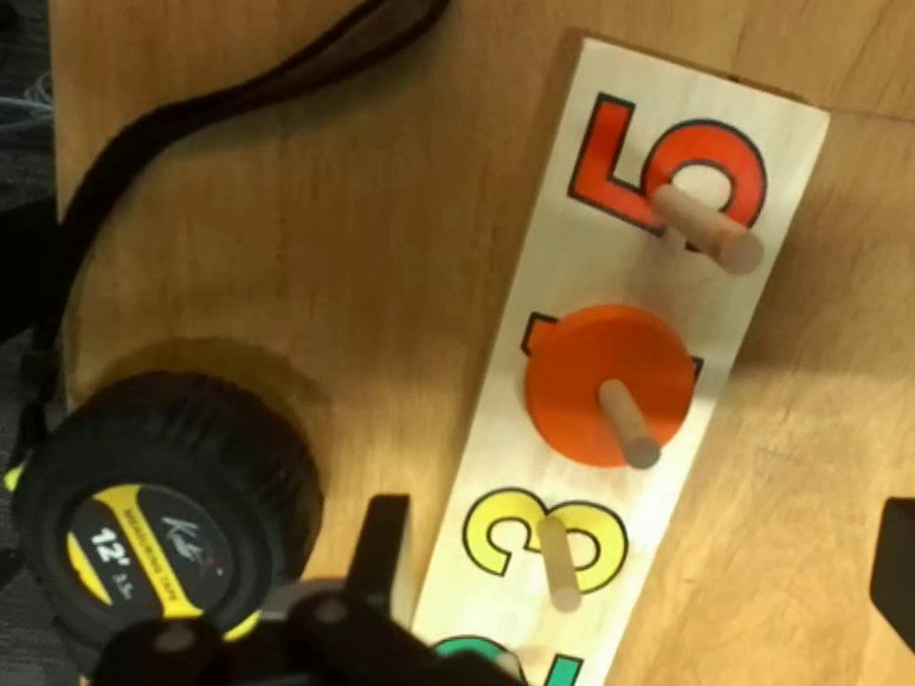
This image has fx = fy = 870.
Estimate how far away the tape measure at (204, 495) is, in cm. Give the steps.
Real span ≈ 6.5 cm
Edges: (21, 550), (311, 464)
Span in the image = √((311 - 21)² + (550 - 464)²) = 302 px
Depth = focal length · real span / span in the image = 870 · 6.5 / 302 = 18.7 cm
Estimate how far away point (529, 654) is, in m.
0.24
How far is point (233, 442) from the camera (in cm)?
18.7
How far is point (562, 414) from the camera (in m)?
0.20
